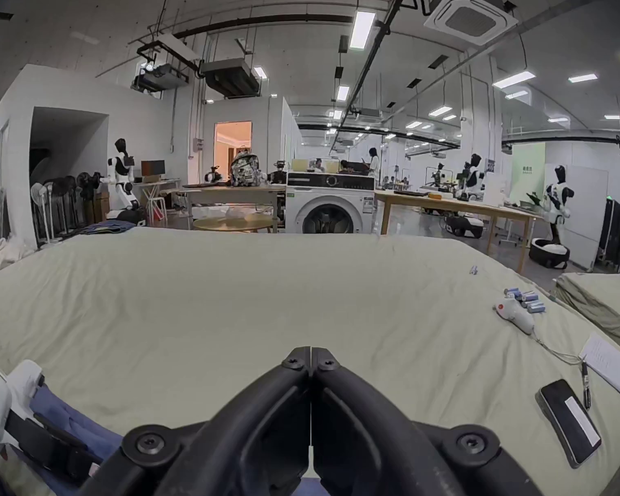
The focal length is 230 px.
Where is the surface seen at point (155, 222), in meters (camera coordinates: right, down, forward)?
(-2.936, -0.479, 3.765)

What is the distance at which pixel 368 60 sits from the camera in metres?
4.041

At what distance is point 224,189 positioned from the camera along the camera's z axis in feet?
5.165

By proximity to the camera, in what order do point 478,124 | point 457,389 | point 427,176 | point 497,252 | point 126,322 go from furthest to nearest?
1. point 427,176
2. point 478,124
3. point 497,252
4. point 126,322
5. point 457,389

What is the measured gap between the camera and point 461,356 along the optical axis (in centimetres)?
31.6

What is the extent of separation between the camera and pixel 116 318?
35.4 centimetres

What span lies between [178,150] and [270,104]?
2822 mm

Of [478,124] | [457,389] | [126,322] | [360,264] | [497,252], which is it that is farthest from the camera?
[478,124]

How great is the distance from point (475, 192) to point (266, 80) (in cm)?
785.9

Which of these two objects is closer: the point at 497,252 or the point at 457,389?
the point at 457,389

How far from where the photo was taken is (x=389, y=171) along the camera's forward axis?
737.6cm

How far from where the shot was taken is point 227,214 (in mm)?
2005

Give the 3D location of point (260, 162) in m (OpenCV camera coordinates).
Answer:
(-1.378, -2.380, 6.106)

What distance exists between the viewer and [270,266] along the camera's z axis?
67.5cm

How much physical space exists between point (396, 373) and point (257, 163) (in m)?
1.717

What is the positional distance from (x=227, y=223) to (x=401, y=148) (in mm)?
7308

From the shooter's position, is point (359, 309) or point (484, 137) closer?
point (359, 309)

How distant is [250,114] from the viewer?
18.707ft

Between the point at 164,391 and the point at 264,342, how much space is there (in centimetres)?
18.3

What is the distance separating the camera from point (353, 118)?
7449 millimetres

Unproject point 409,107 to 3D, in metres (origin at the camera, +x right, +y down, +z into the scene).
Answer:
(3.634, -5.119, 6.967)

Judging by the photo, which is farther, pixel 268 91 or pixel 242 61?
pixel 268 91

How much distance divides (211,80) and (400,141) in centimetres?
618.9
